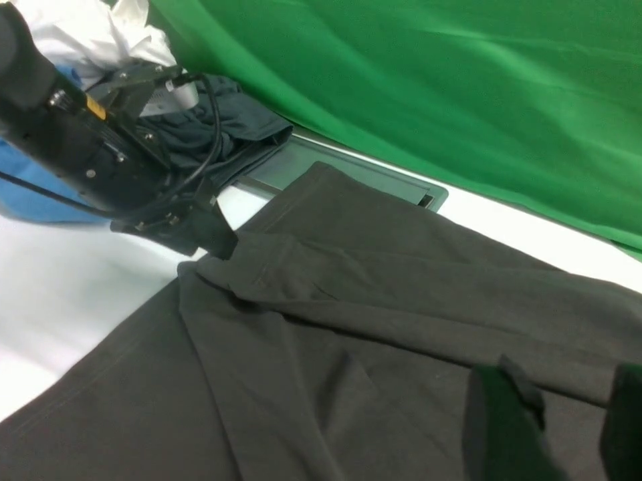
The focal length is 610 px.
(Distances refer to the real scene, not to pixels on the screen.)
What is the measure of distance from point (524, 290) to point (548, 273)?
0.111ft

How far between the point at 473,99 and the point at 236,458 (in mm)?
411

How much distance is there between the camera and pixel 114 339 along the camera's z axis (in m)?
0.552

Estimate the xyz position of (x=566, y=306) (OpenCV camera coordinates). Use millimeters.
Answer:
(225, 61, 554)

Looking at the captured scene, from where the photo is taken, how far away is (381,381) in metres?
0.508

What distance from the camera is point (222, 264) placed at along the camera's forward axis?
1.995 ft

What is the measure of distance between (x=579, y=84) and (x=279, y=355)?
36.5 cm

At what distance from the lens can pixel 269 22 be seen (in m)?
0.709

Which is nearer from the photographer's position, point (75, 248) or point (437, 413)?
point (437, 413)

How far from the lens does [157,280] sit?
60.2 centimetres

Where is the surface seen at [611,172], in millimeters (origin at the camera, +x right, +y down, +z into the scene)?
(279, -66, 580)

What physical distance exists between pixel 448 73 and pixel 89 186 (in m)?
0.372

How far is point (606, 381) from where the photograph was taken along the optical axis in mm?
497

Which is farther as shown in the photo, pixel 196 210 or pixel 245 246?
pixel 245 246

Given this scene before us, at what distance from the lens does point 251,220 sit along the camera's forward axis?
0.658 m

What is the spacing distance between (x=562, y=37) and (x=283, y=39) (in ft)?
1.030

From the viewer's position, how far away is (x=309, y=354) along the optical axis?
0.531 meters

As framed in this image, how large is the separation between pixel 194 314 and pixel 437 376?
227mm

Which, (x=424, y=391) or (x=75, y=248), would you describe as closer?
(x=424, y=391)

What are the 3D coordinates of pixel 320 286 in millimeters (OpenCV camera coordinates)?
(0, 45, 586)

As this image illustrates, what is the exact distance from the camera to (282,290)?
0.581 m
